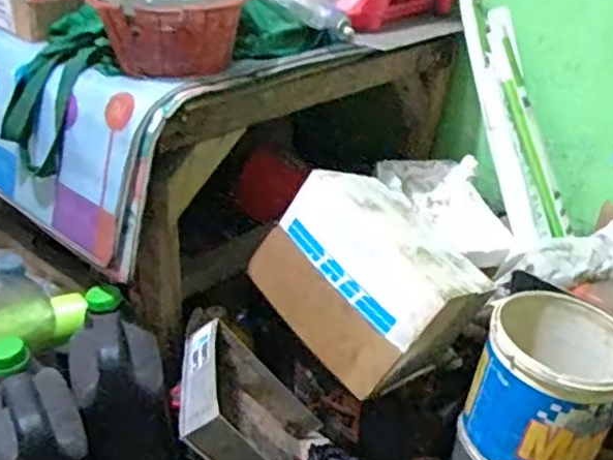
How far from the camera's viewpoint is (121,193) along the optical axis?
31.45 inches

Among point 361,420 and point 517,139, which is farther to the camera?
point 517,139

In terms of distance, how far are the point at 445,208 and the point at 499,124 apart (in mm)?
181

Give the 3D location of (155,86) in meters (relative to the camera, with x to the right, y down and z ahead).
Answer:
(-0.184, -0.175, 0.787)

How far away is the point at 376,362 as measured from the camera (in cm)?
83.9

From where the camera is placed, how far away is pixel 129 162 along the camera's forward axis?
786mm

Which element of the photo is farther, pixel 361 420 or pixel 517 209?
pixel 517 209

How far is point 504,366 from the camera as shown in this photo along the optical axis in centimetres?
77.1

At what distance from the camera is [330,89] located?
1026mm

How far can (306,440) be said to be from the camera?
41.80 inches

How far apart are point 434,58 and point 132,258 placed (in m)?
0.687

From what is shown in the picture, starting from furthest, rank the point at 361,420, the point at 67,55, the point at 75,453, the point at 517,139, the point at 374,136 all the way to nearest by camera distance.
the point at 374,136 > the point at 517,139 > the point at 361,420 > the point at 67,55 > the point at 75,453

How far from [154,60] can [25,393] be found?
1.431 feet

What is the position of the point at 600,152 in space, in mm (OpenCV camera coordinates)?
(539, -142, 1167)

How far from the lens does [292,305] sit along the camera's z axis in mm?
912

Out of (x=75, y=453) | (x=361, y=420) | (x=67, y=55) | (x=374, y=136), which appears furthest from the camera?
(x=374, y=136)

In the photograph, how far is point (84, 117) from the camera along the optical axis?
2.740 ft

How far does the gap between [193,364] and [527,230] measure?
62.2cm

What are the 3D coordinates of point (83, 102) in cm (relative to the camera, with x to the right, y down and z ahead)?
(-28.6, -16.3, 82.6)

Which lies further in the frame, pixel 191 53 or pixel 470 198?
pixel 470 198

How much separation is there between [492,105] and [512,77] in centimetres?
6.3

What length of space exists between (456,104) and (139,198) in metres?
0.749

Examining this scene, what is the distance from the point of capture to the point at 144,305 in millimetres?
926
